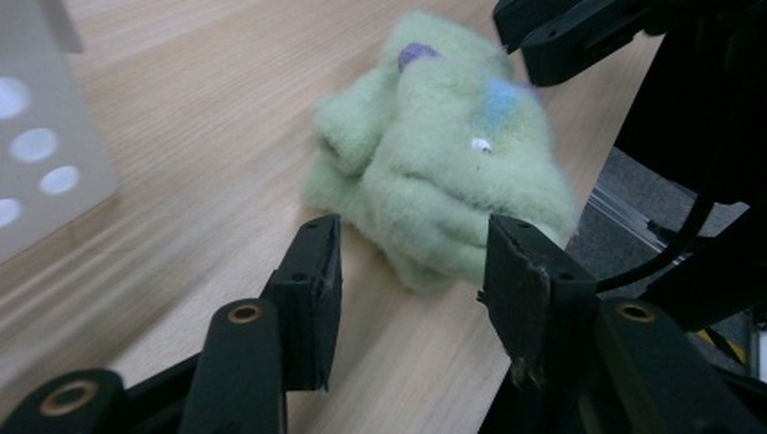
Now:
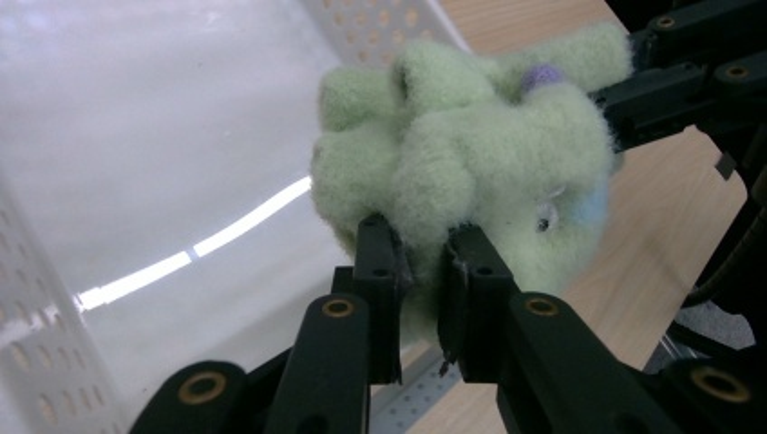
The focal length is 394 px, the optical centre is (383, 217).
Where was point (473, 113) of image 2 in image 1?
moved
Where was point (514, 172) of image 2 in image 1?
moved
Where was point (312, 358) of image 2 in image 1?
on the gripper
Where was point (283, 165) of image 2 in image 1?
out of view
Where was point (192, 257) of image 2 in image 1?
out of view
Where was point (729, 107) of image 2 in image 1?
moved
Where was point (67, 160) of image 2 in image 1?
out of view
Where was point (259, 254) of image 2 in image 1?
out of view
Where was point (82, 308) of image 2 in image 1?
out of view
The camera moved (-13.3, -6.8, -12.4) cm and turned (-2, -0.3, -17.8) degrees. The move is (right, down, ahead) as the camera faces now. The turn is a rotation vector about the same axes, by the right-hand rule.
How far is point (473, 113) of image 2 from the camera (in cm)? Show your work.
Match in image 1: it moved, so can't triangulate
Depth by eye ≈ 9.0 cm
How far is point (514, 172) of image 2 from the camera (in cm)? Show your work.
Match in image 1: it moved, so can't triangulate
Depth by eye ≈ 8.6 cm
